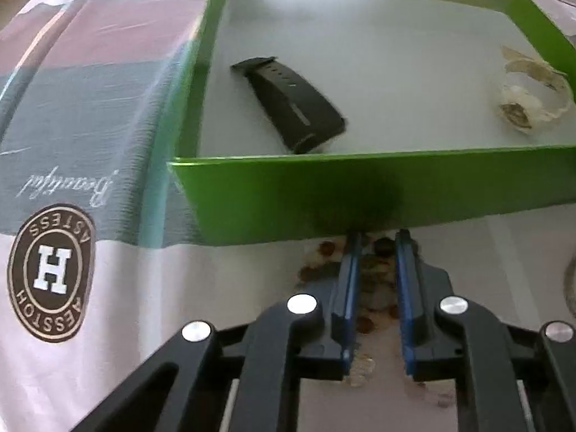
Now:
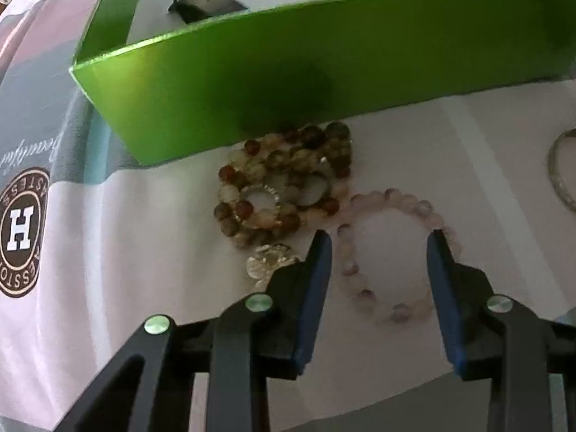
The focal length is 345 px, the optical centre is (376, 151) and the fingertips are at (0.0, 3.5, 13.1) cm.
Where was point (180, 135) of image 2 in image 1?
[253, 225]
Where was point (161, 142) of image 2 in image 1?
[233, 229]
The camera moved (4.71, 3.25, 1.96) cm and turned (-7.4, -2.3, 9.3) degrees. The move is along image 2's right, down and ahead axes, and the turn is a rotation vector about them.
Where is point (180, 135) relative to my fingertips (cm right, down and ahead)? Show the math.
In image 1: (253, 225)
Lens distortion: too large to triangulate
Depth by eye ~ 14.1 cm
Right of the camera ~ -9.1 cm
Down from the camera ~ -0.7 cm
From the fingertips = (right, down, depth) - fingertips = (-9.1, -0.7, 14.1) - (0.0, 3.5, 13.1) = (-9.1, -4.2, 1.0) cm
Would the fingertips close on that exact spot? no
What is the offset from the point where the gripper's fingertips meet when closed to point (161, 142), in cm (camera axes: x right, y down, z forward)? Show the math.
In image 1: (233, 229)
Lens distortion: too large to triangulate
Depth by eye ~ 13.9 cm
Right of the camera ~ -10.1 cm
Down from the camera ~ -0.4 cm
From the fingertips = (right, down, depth) - fingertips = (-10.1, -0.4, 13.9) - (0.0, 3.5, 13.1) = (-10.1, -3.9, 0.8) cm
Would the fingertips close on that exact spot? no
